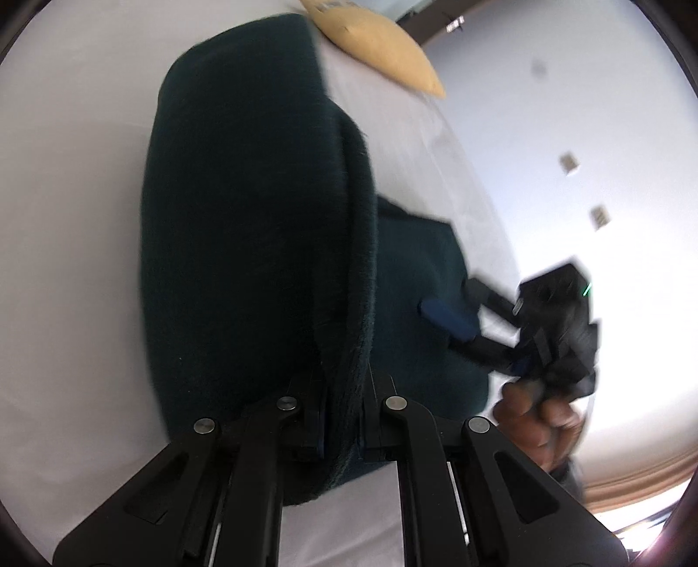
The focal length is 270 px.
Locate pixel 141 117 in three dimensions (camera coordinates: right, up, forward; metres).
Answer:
(-0.173, 0.146, 0.156)

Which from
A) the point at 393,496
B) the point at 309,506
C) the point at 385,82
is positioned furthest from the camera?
the point at 385,82

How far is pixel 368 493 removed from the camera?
0.560 ft

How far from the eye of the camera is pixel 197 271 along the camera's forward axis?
0.336ft

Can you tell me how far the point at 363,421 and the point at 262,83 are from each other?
5.11 inches

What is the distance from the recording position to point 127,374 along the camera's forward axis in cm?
10.5

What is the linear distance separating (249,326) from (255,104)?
0.092 metres

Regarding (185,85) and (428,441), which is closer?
(428,441)

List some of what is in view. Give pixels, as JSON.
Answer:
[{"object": "yellow fabric cushion", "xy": [380, 48]}]

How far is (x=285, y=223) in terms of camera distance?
0.102m

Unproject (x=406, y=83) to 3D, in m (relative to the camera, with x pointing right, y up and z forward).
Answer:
(0.188, 0.551, 0.585)

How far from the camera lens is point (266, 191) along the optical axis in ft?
0.322

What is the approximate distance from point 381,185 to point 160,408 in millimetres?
320

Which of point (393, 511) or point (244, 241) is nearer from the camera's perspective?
point (244, 241)

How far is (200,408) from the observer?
0.104 metres

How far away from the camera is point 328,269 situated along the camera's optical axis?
0.102 meters

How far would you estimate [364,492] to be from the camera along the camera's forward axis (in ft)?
0.554

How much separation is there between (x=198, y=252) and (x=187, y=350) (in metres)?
0.045
